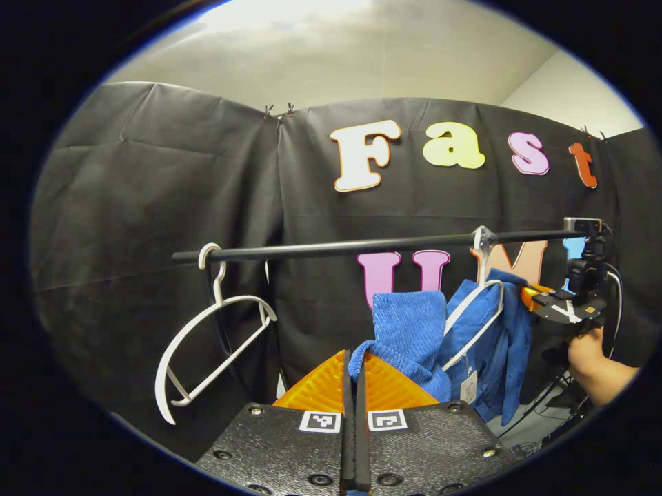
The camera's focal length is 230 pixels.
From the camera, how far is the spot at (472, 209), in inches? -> Its depth is about 24.2 in.
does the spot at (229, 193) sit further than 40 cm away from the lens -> yep
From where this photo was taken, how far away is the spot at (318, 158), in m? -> About 0.820 m from the camera.
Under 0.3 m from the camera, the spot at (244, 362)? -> nope
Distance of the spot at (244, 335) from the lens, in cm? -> Approximately 62.4 cm.
